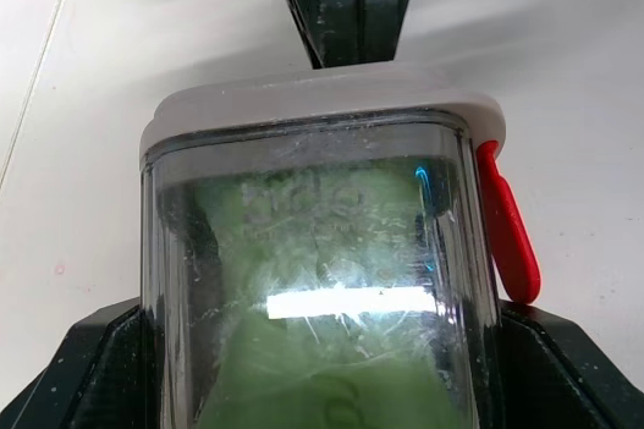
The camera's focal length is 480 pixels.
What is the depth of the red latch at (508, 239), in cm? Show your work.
Real span ≈ 3.0 cm
Opposite edges: (478, 148), (530, 303)
Span in the image = √((530 - 478)² + (303 - 148)²) = 163 px
Distance from the camera = focal length · real span / span in the image = 480 · 3.0 / 163 = 8.8 cm
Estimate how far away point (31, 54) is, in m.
0.218
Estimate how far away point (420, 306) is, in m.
0.076
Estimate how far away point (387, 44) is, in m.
0.100
